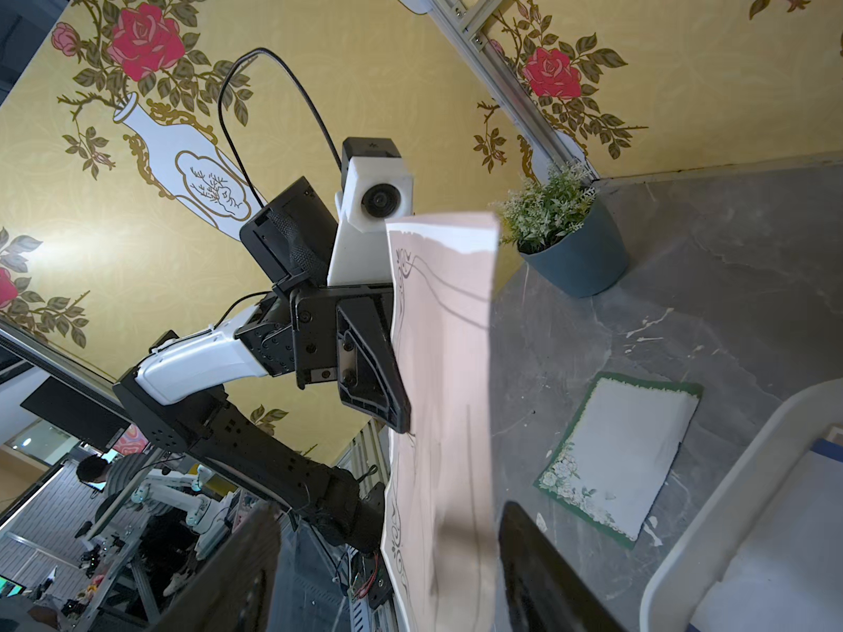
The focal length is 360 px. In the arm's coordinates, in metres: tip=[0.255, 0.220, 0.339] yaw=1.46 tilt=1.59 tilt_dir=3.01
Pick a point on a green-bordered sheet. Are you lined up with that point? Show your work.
Green-bordered sheet: at (623, 454)
Going straight down, the gripper lands at: (426, 553)
Offset right in the picture ≈ 0.042 m
Offset up in the picture ≈ 0.230 m
Picture right, in the arm's axes = (cos(yaw), sin(yaw)) = (cos(1.46), sin(1.46)) = (0.111, 0.994)
Picture up, in the arm's axes = (-sin(yaw), cos(yaw)) = (-0.994, 0.111)
Move = offset right × picture right + offset up × picture up = 0.042 × (0.111, 0.994) + 0.230 × (-0.994, 0.111) = (-0.224, 0.067) m
Target = tip + move = (0.255, 0.220) + (-0.224, 0.067) = (0.031, 0.287) m
Distance to move = √((-0.224)² + 0.067²) = 0.234 m
Lined up (within 0.02 m)? 0.234 ≥ 0.02, so no
